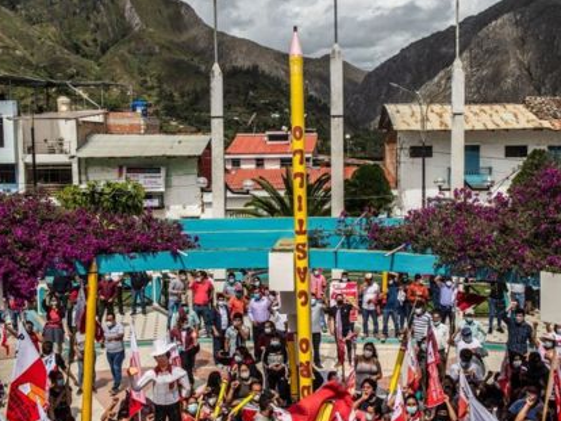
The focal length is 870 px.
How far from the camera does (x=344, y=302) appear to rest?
16289mm

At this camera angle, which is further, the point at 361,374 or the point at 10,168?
the point at 10,168

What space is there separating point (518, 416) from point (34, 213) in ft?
22.6

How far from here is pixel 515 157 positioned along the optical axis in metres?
49.6

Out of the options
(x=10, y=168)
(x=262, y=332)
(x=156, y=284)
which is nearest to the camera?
(x=262, y=332)

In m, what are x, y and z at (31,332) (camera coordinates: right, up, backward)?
(-3.95, -1.93, -13.93)

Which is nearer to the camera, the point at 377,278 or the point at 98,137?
the point at 377,278

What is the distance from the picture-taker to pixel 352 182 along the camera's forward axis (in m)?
41.6

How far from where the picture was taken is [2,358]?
17876 mm

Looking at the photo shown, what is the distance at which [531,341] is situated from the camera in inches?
512

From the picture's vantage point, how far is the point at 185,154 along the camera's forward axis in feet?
163

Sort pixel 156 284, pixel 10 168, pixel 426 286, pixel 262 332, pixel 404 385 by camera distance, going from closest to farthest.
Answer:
pixel 404 385, pixel 262 332, pixel 426 286, pixel 156 284, pixel 10 168

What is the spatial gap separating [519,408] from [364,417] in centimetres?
197

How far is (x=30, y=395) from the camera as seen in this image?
10106 mm

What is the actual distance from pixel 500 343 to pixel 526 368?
6640mm

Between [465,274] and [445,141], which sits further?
[445,141]

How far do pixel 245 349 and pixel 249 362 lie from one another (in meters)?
0.75

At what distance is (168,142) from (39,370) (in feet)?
139

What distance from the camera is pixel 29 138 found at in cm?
4923

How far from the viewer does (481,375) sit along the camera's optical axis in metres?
11.8

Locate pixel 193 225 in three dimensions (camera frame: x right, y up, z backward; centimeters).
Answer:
(-146, -25, -1475)

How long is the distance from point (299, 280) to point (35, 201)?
428 cm

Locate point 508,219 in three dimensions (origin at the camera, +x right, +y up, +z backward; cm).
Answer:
(307, -13, -1162)
